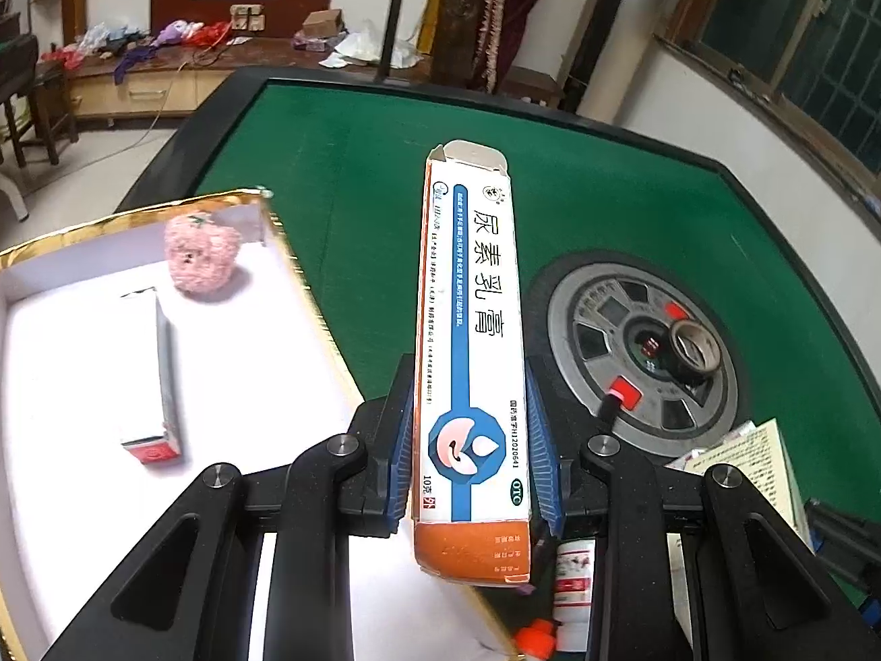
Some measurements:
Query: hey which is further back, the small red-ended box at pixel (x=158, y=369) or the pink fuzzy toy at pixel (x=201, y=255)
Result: the pink fuzzy toy
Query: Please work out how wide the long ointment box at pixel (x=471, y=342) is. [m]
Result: around 0.029m
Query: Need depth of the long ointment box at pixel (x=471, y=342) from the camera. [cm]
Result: around 11.1cm
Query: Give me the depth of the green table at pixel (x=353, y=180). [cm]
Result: around 37.8cm
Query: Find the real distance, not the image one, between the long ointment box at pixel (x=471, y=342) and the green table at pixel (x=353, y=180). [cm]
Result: around 30.7cm
